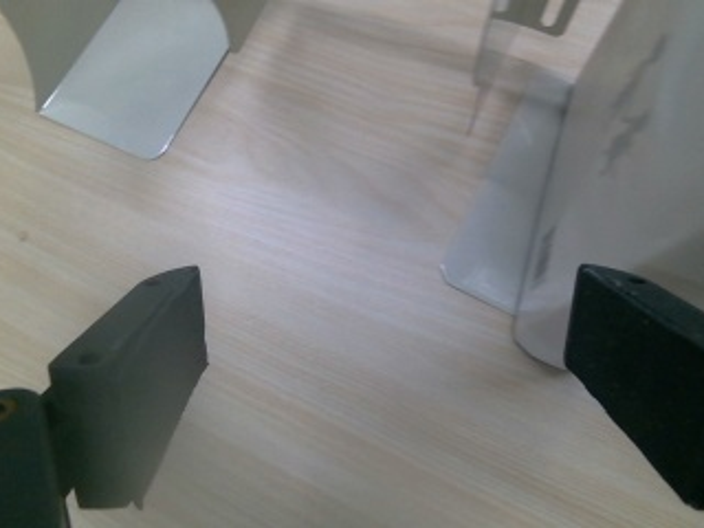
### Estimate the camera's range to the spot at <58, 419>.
6.4 centimetres

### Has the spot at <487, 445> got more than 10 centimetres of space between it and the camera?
yes

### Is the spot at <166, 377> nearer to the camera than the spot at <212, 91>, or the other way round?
the spot at <166, 377>

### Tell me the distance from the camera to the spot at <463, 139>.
25.9 centimetres

